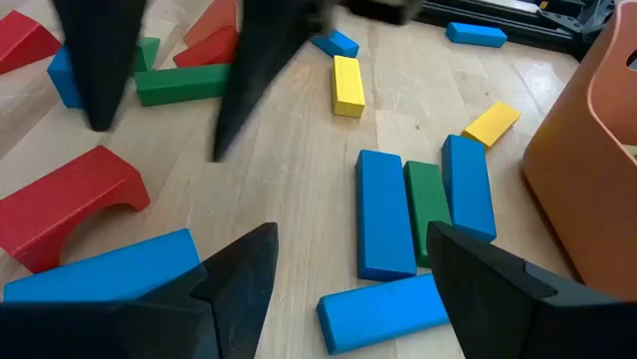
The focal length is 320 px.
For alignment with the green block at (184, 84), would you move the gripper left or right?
left
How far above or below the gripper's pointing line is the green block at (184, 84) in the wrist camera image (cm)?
3.9 up
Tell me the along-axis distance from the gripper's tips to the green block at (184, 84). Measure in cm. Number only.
15.3
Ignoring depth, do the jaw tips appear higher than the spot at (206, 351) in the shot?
yes
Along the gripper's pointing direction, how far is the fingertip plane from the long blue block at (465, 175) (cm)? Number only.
12.2
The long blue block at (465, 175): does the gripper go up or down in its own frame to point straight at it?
down
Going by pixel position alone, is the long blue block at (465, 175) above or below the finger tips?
above
